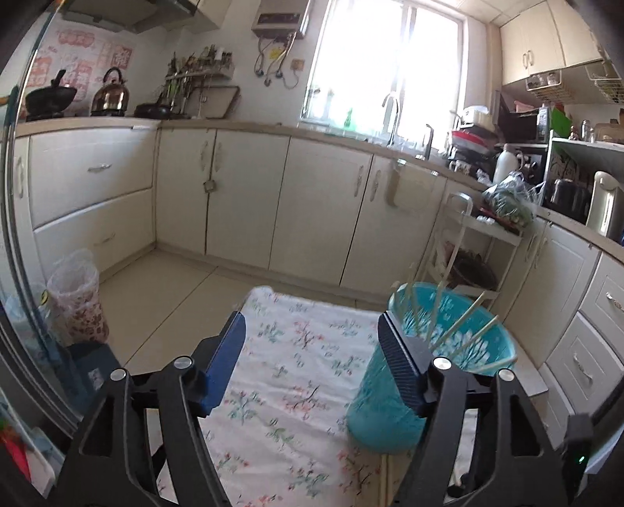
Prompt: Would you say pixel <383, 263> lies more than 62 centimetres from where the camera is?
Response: yes

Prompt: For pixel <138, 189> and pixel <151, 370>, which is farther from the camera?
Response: pixel <138, 189>

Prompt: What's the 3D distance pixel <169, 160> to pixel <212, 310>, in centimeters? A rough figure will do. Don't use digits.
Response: eighty-one centimetres

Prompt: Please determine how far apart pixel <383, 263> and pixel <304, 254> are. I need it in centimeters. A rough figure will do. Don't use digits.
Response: thirty-nine centimetres

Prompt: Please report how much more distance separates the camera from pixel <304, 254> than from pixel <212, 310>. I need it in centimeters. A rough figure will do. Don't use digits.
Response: twenty centimetres

